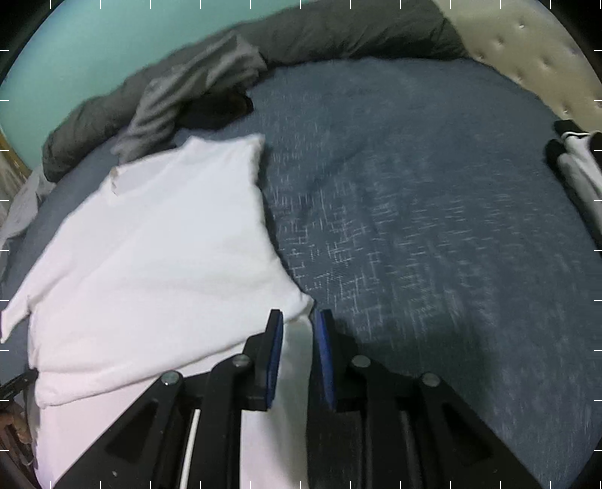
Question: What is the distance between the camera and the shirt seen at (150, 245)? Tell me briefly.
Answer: Depth: 20 cm.

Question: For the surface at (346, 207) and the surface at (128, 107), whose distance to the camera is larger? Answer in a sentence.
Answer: It would be the surface at (128, 107).

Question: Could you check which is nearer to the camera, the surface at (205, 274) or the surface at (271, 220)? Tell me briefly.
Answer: The surface at (205, 274), it seems.

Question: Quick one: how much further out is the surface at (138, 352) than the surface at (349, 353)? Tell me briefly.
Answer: by 5 cm

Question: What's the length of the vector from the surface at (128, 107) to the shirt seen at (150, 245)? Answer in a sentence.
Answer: It's about 74 cm.

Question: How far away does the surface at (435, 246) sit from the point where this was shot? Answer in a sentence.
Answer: It's about 15 cm away.

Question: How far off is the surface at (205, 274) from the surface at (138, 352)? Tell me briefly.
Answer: Close to 9 cm.

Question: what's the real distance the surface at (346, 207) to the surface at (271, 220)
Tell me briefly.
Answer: Somewhere around 6 cm.

